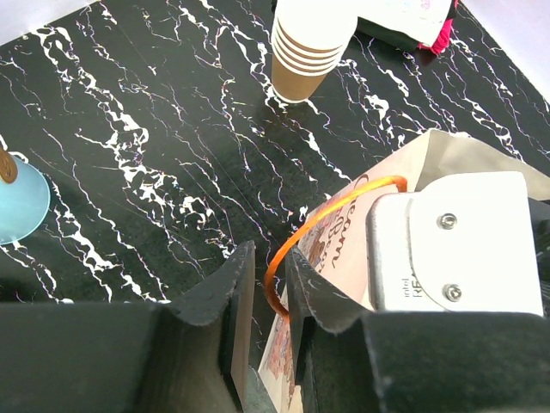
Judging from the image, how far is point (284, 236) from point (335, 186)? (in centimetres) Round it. ~10 cm.
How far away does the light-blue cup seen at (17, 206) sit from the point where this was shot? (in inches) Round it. ~14 in.
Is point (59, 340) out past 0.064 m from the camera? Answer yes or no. No.
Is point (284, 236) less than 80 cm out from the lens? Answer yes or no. Yes.
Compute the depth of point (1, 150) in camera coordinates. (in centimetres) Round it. ~34 cm.
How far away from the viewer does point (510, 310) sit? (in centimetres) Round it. ~9 cm.
